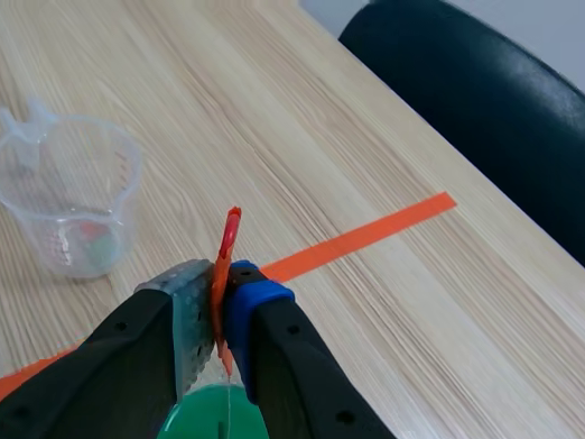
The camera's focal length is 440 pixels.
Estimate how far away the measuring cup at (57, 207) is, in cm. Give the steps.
Physical size: about 10.9 cm
Edges: (46, 267), (76, 116)
Size in the image = sqrt((76 - 46)^2 + (267 - 116)^2) = 154 px
Depth = focal length * physical size / size in the image = 440 * 10.9 / 154 = 31.1 cm
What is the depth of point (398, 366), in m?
0.33
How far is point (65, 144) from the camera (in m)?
0.32
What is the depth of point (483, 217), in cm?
42.7
